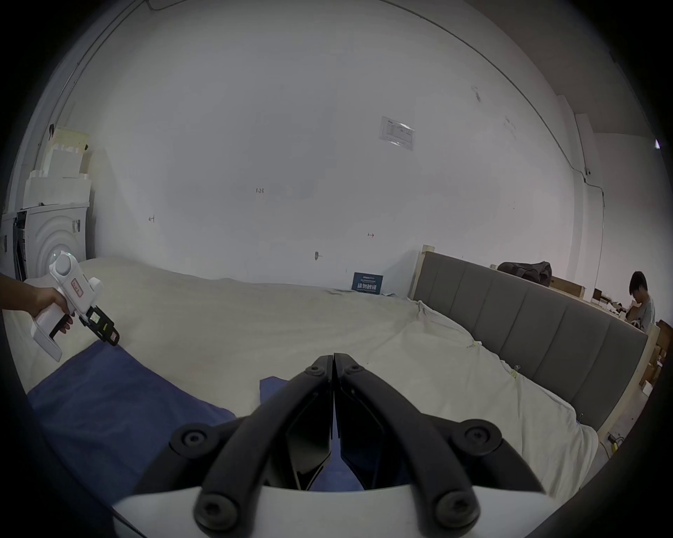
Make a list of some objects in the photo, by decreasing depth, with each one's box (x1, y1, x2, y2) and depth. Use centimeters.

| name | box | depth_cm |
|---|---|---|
| dark blue sign | [352, 273, 383, 294] | 111.5 |
| beige bed sheet | [4, 258, 598, 502] | 42.5 |

